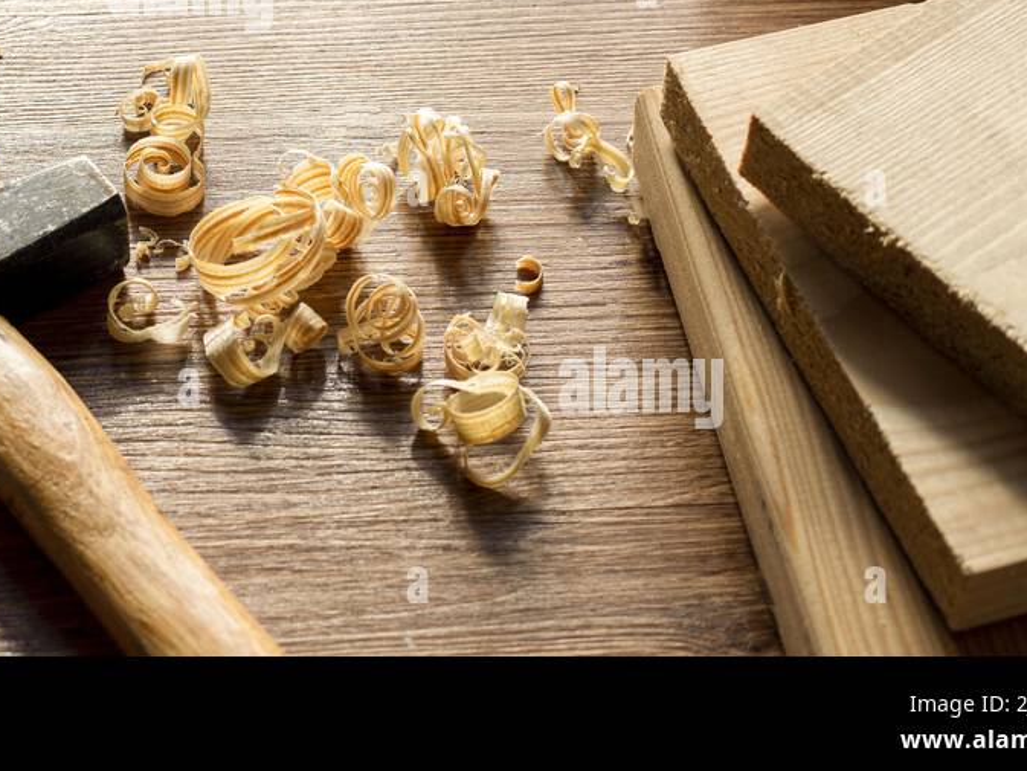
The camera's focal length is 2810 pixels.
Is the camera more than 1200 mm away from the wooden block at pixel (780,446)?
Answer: no
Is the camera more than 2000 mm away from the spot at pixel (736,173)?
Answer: no
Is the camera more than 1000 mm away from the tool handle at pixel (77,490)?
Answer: no
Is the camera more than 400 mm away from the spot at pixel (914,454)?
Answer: yes
